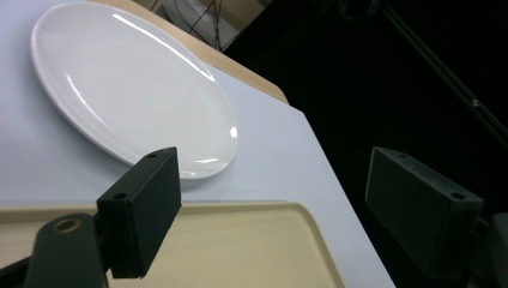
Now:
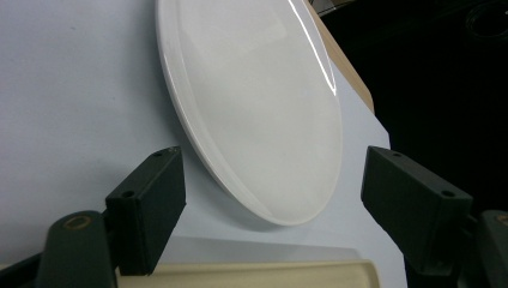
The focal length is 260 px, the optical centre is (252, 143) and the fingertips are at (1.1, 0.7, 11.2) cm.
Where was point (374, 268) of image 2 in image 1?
[304, 208]
